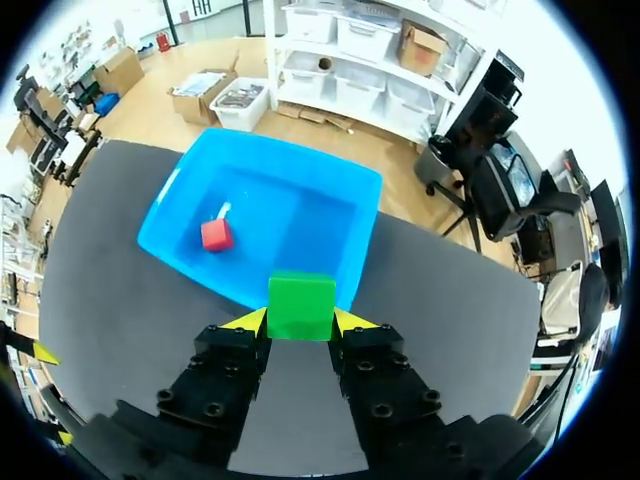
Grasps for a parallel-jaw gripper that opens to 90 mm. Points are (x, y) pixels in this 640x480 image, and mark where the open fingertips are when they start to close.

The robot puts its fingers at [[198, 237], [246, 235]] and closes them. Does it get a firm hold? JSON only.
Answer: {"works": true}

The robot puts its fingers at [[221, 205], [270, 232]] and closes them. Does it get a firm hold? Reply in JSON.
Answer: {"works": false, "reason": "misses"}

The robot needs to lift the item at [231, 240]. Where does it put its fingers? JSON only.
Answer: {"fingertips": [[197, 228], [247, 252]]}

